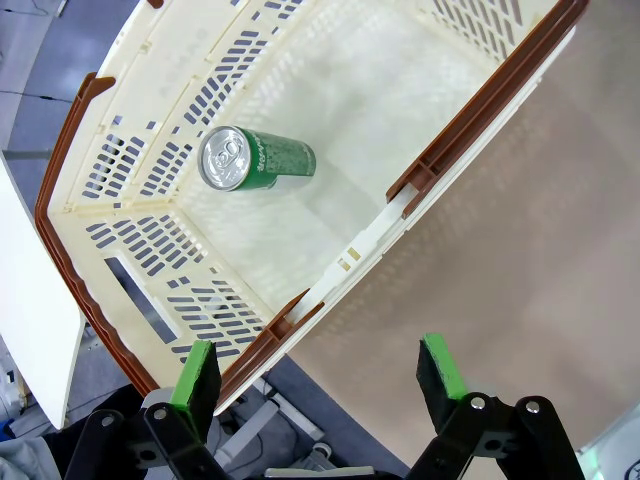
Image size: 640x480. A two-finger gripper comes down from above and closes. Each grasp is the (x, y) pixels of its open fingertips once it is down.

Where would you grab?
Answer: [[240, 202], [251, 119]]

